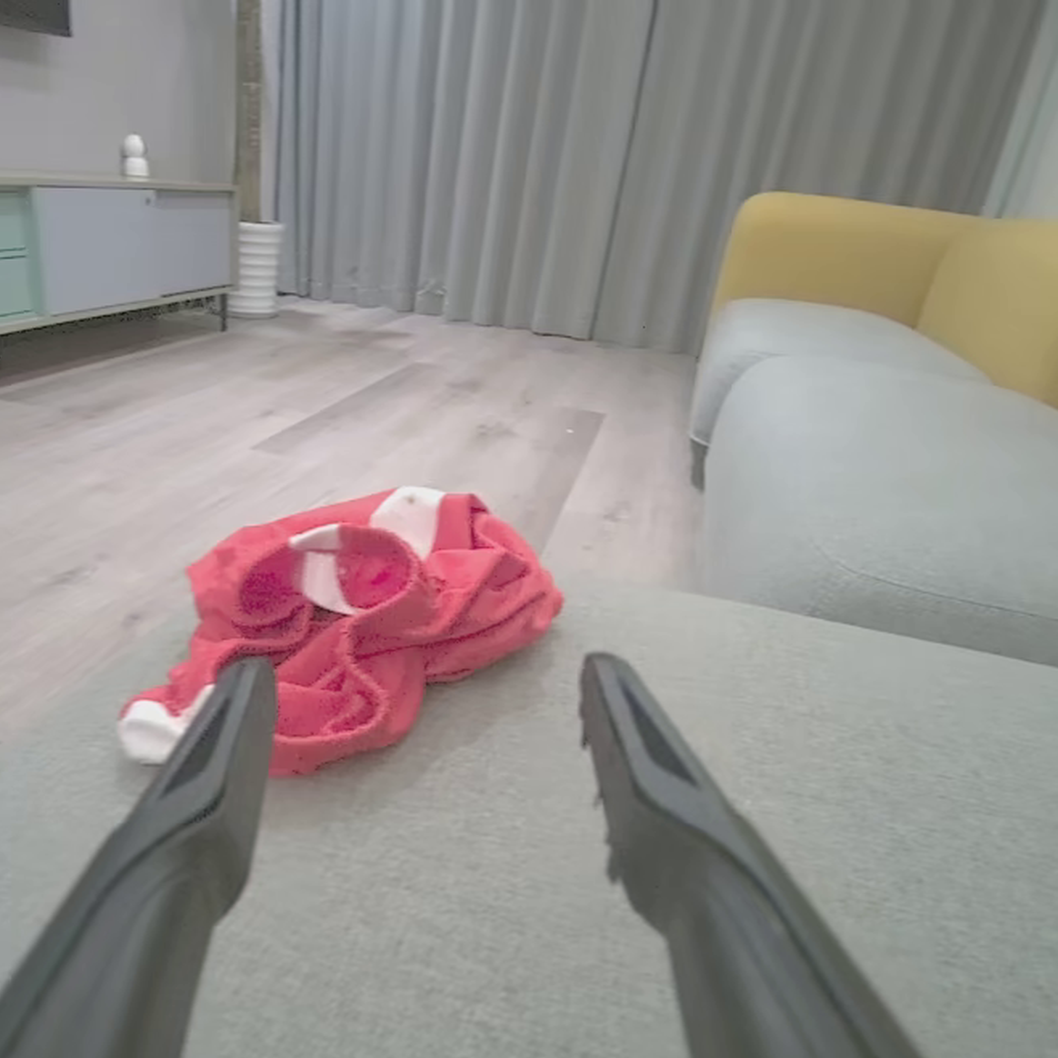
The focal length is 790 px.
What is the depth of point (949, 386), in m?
1.274
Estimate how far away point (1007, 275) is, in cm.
180.7
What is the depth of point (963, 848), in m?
0.286
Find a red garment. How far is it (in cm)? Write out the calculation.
Pixel: (447, 605)
Edge pixels: (140, 695), (537, 562)
Span in pixels = √((537 − 140)² + (695 − 562)²) = 419 px
Real span ≈ 18.2 cm
Depth = focal length × real span ÷ span in pixels = 790 × 18.2 ÷ 419 = 34.3 cm
